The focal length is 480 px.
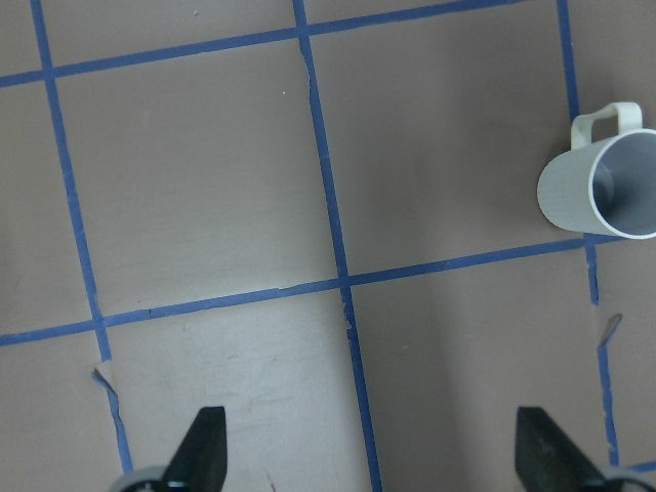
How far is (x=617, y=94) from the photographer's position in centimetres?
45.1

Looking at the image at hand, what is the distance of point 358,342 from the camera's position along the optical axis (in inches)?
18.27

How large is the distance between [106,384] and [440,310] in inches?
13.14

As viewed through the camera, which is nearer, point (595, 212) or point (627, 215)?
point (595, 212)

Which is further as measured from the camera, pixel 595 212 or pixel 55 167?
pixel 55 167

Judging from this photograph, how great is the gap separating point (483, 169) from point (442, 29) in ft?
0.45

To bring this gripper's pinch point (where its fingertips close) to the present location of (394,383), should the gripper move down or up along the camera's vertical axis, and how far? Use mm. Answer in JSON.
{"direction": "down", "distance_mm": 76}

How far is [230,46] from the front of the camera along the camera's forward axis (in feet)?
1.45

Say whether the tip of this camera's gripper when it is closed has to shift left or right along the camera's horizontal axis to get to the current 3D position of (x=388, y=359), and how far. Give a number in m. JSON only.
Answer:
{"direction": "right", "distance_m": 0.045}

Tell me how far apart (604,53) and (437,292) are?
0.28 metres

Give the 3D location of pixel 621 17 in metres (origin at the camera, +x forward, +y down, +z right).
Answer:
(0.446, -0.217, 0.274)

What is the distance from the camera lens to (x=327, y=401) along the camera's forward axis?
1.535 feet

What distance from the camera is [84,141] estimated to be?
44.7 cm

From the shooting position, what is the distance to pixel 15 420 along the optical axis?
18.29 inches

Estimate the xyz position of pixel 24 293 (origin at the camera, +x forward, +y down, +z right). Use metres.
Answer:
(0.456, 0.044, -0.295)

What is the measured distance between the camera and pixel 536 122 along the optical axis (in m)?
0.45

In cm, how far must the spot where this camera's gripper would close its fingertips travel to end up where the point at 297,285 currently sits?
30.3

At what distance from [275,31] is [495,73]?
21.0 centimetres

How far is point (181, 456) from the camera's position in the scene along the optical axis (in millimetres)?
116

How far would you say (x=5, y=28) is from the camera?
1.435 feet

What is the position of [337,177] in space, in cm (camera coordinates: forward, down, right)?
(45.2, -6.7, 0.7)

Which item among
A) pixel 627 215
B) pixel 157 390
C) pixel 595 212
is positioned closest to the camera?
pixel 595 212

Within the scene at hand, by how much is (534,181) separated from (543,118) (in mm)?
60

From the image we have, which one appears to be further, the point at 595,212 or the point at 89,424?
the point at 89,424

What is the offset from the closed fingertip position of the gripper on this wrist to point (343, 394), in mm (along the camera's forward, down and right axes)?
(307, 86, 1)

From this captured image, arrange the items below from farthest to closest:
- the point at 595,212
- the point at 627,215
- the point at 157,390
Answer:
the point at 157,390 > the point at 627,215 > the point at 595,212

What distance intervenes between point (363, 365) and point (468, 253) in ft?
0.49
